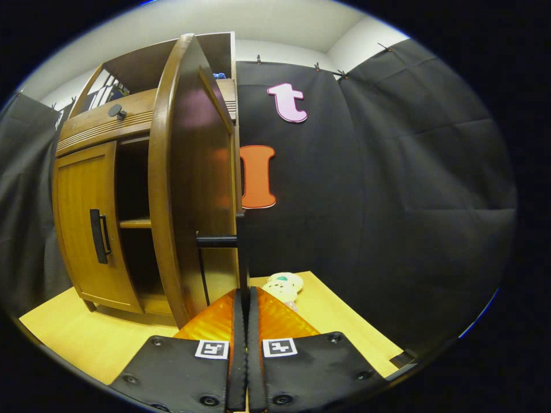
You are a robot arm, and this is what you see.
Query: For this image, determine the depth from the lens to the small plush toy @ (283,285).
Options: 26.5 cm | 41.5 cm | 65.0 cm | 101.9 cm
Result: 65.0 cm
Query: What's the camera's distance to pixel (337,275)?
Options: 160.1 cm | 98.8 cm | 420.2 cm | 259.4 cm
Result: 98.8 cm
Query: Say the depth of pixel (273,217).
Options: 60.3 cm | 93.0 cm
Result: 93.0 cm
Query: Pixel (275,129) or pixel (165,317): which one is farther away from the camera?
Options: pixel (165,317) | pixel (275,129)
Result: pixel (275,129)
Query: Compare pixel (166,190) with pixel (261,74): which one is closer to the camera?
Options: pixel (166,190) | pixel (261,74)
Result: pixel (166,190)
